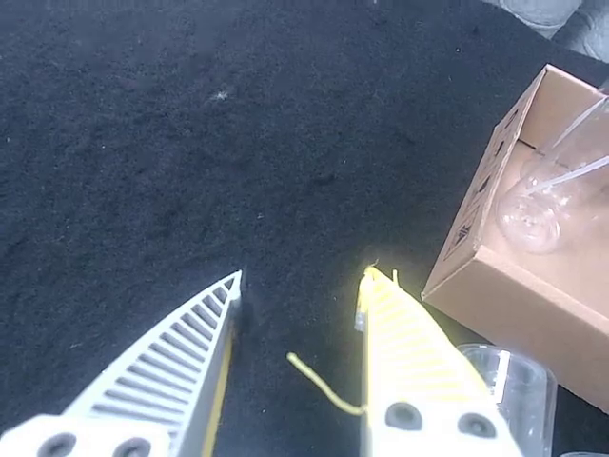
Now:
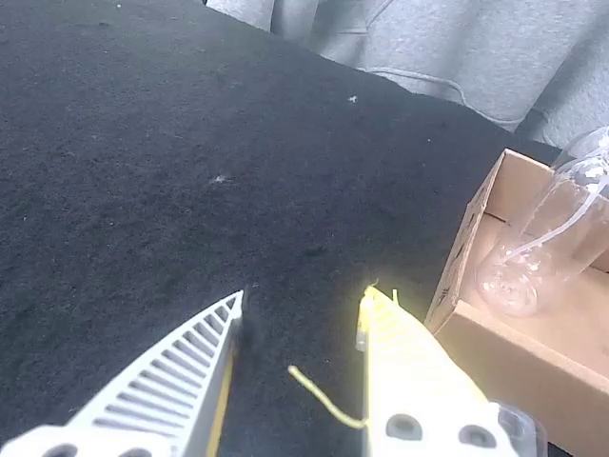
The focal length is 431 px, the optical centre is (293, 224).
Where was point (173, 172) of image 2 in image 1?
[169, 86]
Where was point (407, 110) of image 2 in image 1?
[436, 12]
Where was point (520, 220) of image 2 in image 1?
[554, 149]
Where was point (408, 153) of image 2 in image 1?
[434, 65]
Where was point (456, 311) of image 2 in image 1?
[476, 257]
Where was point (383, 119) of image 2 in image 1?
[408, 22]
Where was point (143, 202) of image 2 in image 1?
[137, 121]
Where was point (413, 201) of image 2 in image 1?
[435, 122]
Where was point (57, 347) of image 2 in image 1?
[54, 281]
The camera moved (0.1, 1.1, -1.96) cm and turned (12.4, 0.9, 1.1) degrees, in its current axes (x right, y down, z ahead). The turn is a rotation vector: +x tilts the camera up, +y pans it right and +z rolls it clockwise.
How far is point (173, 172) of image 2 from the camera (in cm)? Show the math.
Same point in image 1: (169, 86)
Lens distortion: small
Without the rotation = (169, 86) rotated by (-12.4, -0.9, -1.1) degrees = (165, 186)
Parallax in y = 186 - 172 = 14 px
Pixels from centre = 186 - 224 = -38 px
Depth = (focal length * move down - pixels from centre * move ahead) / parallax = (431 * 1.1 - (-38) * (-1.96)) / 14 = (474.1 - 74.48) / 14 = 399.62 / 14 = 28.5 cm
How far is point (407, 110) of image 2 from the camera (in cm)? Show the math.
Same point in image 1: (436, 12)
Lens distortion: small
Without the rotation = (436, 12) rotated by (-12.4, -0.9, -1.1) degrees = (415, 117)
Parallax in x = 415 - 407 = 8 px, too small to triangulate
Estimated depth: about 38.5 cm
